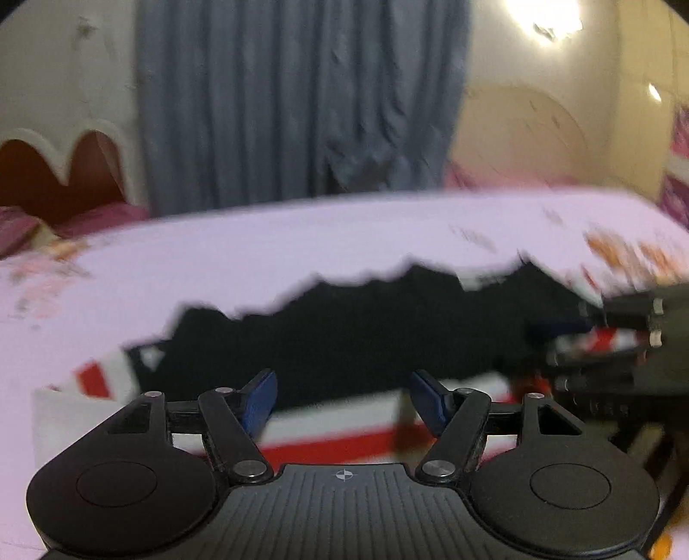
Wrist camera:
Question: what's the real distance the pale lilac bed sheet at pixel (x=259, y=250) to the grey-blue curtain at pixel (x=302, y=99)
(in centimeters)
Answer: 117.1 centimetres.

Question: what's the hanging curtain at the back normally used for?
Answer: blocking light and giving privacy

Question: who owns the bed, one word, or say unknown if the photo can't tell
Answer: Unknown

Question: I need to know which is nearer the camera, the pale lilac bed sheet at pixel (x=259, y=250) or the point at (x=120, y=80).
Answer: The pale lilac bed sheet at pixel (x=259, y=250).

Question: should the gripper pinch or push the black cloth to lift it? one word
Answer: Pinch

Question: Need the closer of the point at (x=512, y=116) and the grey-blue curtain at pixel (x=302, y=99) to the camera.
Answer: The grey-blue curtain at pixel (x=302, y=99).

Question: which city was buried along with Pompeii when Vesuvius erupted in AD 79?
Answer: Herculaneum was also buried by the eruption.

